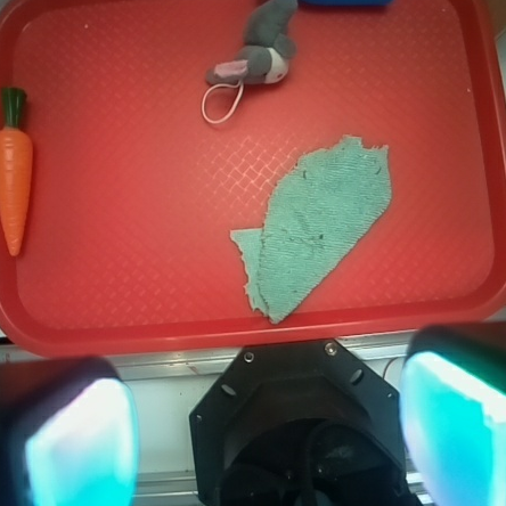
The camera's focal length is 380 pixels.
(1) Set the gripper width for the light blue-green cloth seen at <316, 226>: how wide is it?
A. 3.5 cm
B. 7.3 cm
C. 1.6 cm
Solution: B.
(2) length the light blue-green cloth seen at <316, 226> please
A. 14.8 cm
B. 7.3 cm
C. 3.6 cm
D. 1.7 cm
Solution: A.
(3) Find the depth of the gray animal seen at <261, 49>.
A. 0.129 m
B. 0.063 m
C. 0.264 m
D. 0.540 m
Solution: C.
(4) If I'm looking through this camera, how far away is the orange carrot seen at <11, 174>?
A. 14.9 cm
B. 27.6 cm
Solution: B.
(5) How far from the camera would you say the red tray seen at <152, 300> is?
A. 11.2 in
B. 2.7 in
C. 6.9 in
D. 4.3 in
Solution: A.
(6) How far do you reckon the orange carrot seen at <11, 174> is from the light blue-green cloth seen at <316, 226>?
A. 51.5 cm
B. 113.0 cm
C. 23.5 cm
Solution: C.
